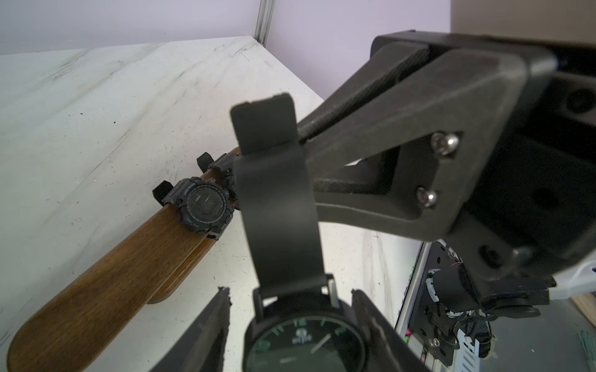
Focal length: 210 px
[request] Please report the left/right offset of the watch at column 305, row 334 from the gripper.
[reply] right: 0.4 cm
